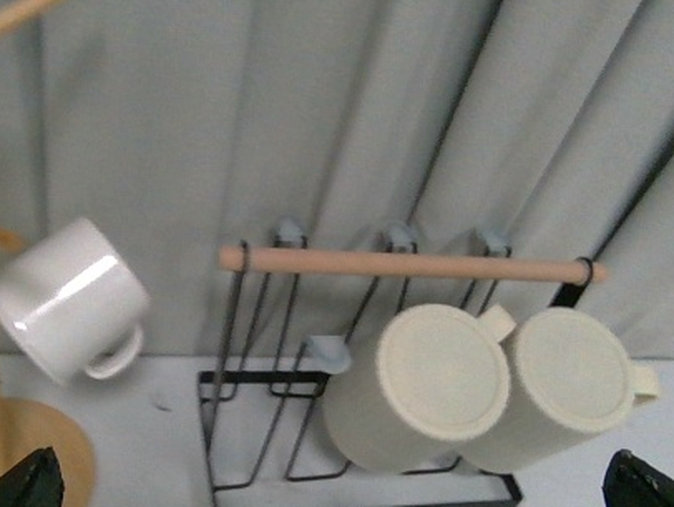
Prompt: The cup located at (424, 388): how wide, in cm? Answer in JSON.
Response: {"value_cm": 6.8}

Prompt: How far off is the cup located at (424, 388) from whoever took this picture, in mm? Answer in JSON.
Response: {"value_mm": 330}

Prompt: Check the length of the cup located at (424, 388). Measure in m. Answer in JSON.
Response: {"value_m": 0.122}

